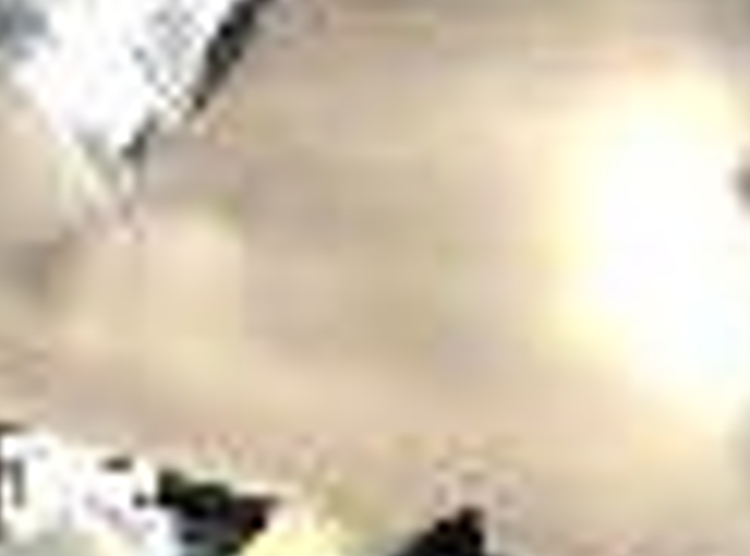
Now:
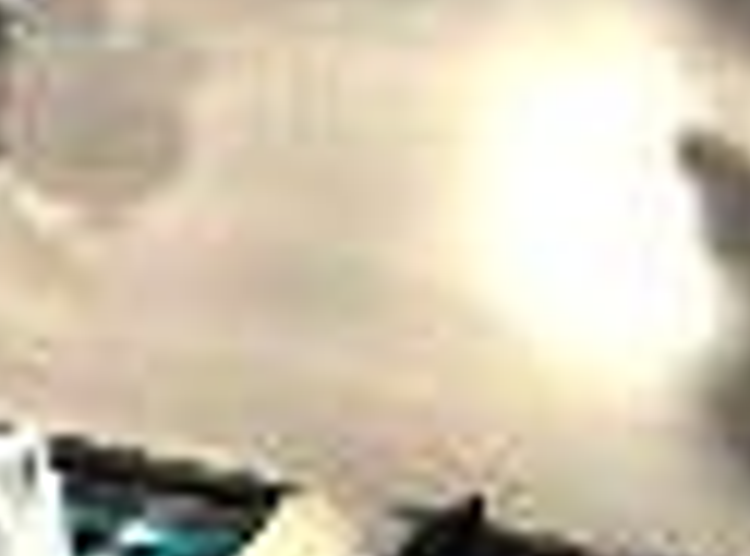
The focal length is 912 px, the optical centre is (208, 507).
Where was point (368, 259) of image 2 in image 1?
[500, 318]
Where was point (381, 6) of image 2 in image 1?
[531, 66]
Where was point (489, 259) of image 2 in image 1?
[631, 325]
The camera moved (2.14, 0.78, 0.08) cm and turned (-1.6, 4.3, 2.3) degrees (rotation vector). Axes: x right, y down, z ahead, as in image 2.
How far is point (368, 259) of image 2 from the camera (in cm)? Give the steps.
In image 1: (500, 318)
Lens distortion: too large to triangulate
Estimated depth ≈ 29.3 cm
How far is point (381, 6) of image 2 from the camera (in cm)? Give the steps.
In image 1: (531, 66)
Lens distortion: too large to triangulate
Estimated depth ≈ 25.8 cm
